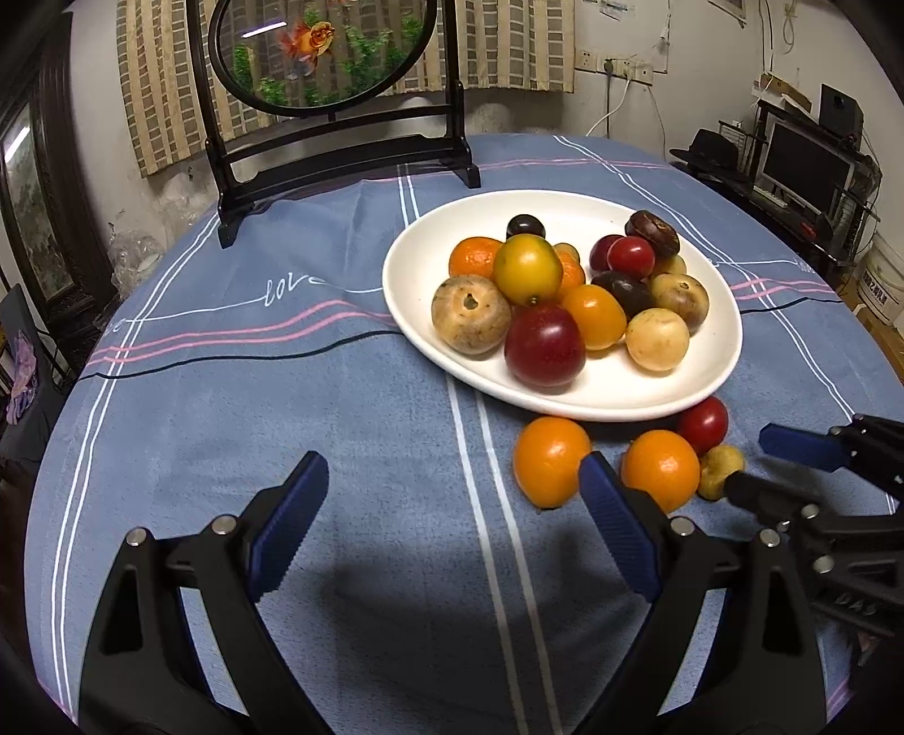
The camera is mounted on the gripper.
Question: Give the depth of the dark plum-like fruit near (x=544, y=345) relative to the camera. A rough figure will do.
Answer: about 6 inches

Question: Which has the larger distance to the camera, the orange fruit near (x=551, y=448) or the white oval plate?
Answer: the white oval plate

